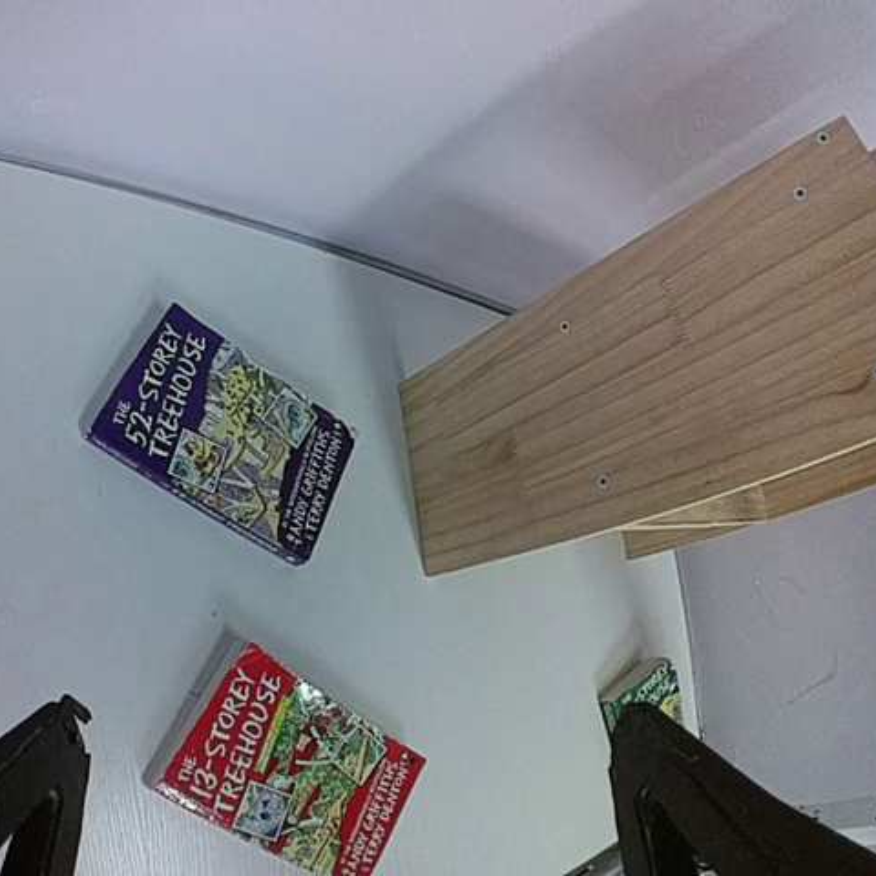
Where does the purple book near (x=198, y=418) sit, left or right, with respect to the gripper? I'd say left.
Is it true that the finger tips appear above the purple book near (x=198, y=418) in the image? No.
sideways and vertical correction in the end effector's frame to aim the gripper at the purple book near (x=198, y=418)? Go 0.122 m left and 0.106 m down.
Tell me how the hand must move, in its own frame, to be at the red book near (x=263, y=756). You'd move 0.067 m left, 0.299 m down and 0.199 m forward.
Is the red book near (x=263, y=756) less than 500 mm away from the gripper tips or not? yes
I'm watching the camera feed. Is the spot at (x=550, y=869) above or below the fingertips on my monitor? In the image, the spot at (x=550, y=869) is below the fingertips.
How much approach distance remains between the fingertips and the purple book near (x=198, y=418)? Still 0.361 m.
